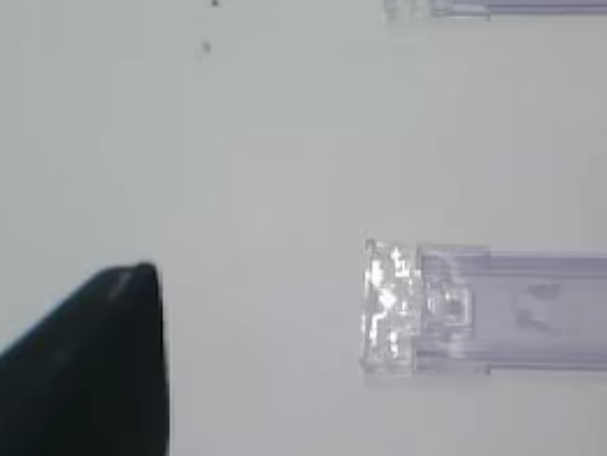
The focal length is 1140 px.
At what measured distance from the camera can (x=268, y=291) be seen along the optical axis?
352mm

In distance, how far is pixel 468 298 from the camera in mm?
341

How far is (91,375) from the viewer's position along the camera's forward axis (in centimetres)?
10.2

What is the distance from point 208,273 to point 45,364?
259mm

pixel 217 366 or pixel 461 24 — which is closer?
pixel 217 366

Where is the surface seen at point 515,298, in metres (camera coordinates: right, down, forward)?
(0.062, 0.021, 0.339)

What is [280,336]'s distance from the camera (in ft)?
1.13

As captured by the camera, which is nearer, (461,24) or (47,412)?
(47,412)

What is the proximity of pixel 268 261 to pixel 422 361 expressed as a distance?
5.7cm

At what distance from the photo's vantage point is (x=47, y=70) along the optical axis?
1.318 feet

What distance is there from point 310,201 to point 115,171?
6.5 cm

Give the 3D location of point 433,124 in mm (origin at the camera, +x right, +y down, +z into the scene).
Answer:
(42, -33, 370)

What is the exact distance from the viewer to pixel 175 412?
339 mm

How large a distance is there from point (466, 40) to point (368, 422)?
134mm

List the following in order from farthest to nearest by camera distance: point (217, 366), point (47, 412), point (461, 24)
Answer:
point (461, 24), point (217, 366), point (47, 412)

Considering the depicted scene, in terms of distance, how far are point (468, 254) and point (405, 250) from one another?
0.063 ft

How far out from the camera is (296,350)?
13.48 inches

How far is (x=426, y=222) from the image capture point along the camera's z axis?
1.164ft

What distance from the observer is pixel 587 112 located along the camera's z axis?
0.36 metres

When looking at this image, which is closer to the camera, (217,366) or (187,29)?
(217,366)

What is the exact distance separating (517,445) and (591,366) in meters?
0.03

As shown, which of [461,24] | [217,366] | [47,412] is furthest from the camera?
[461,24]

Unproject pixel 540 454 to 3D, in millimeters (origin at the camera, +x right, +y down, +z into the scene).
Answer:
(65, 61, 318)
